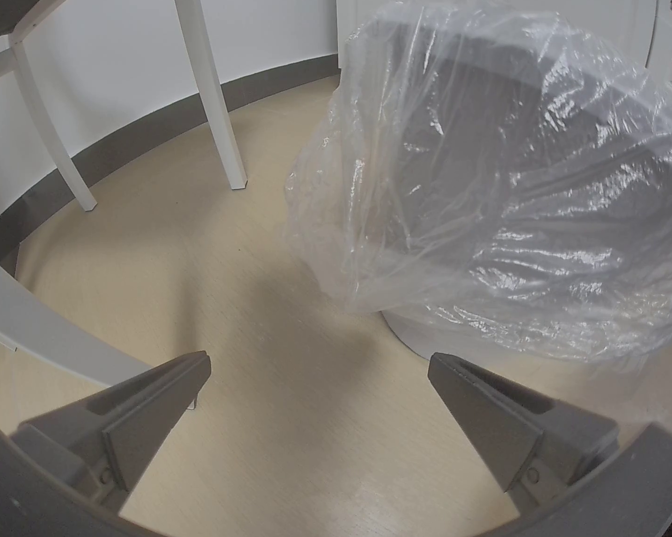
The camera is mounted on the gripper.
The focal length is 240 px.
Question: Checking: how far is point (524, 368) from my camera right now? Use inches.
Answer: Approximately 8.5 inches

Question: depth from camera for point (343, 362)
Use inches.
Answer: Approximately 9.0 inches

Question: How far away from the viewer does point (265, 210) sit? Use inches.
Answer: Approximately 13.8 inches

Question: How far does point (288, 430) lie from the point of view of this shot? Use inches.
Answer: Approximately 7.6 inches

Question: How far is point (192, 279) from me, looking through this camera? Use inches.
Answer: Approximately 10.9 inches

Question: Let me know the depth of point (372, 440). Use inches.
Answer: Approximately 7.4 inches

